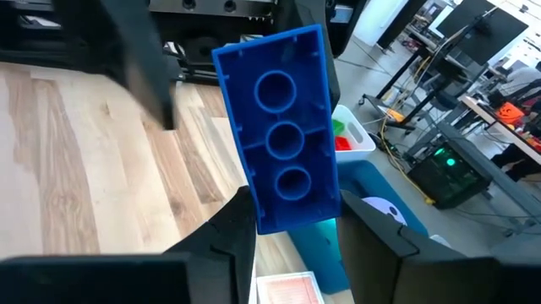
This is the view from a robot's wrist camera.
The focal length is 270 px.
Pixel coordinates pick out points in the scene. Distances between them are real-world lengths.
Prompt: distance point x=467, y=128 and point x=522, y=221
A rough figure will do.
Response: A straight line from point x=467, y=128 to point x=522, y=221 would be 110 centimetres long.

Prompt: Which is farther from the spot the photo was taken from, point x=64, y=173 or point x=467, y=128?
Response: Seen from the camera, of point x=64, y=173 and point x=467, y=128 the further one is point x=467, y=128.

Prompt: Does point x=522, y=221 lie beyond 210 centimetres of the camera? (yes/no)
Response: yes

Prompt: Give me the depth of point x=262, y=39. A rough figure will do.
Response: The z-distance from the camera to point x=262, y=39 is 8 centimetres.

Prompt: Has point x=492, y=66 got more than 200 centimetres of space between it and the camera? (yes/no)
Response: yes

Prompt: What's the distance from my viewpoint to point x=109, y=234? A rough figure will do.
Response: The range from the camera to point x=109, y=234 is 31 centimetres.

